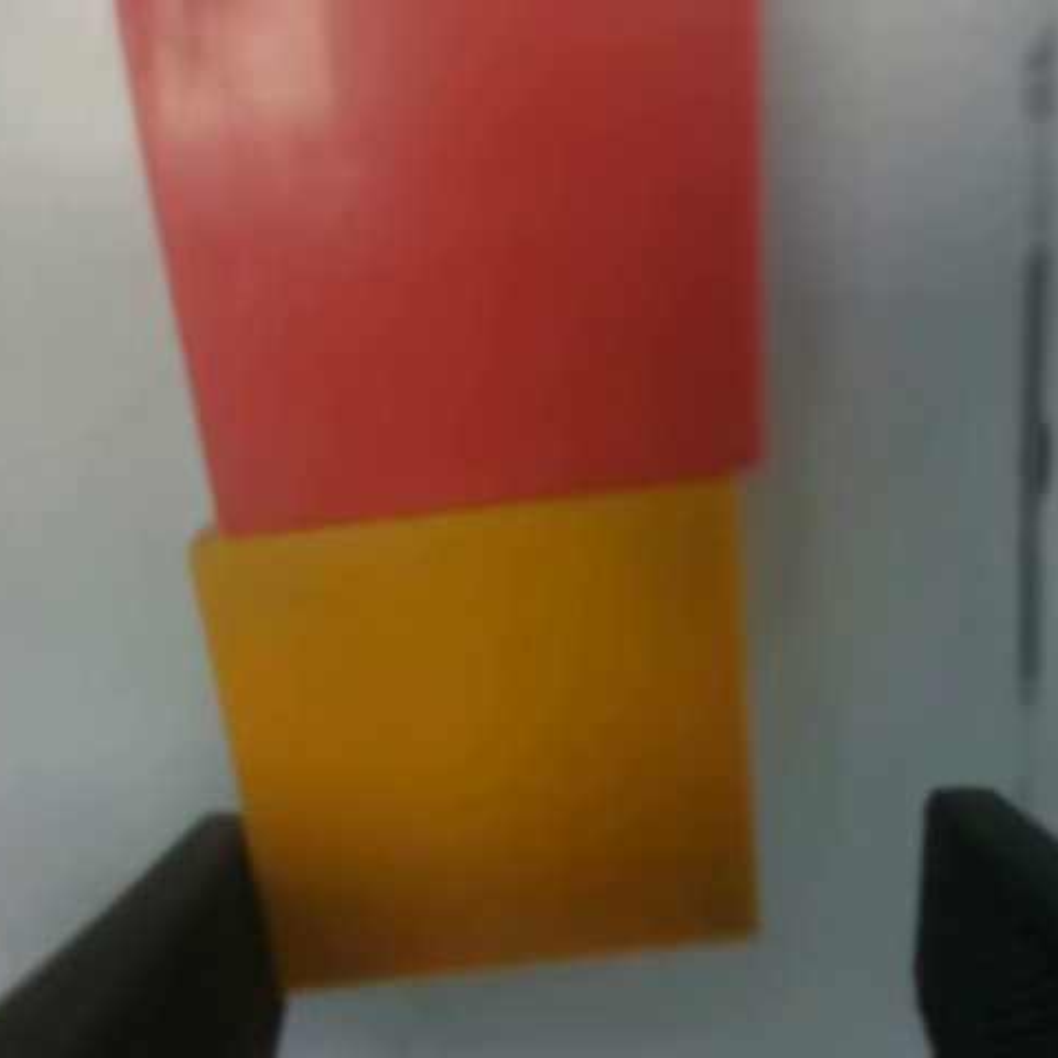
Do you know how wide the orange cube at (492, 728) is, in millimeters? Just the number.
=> 38
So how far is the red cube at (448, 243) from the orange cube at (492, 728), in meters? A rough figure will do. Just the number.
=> 0.03
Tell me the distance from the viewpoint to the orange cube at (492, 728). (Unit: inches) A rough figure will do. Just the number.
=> 4
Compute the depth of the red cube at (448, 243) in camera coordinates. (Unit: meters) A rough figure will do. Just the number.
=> 0.09
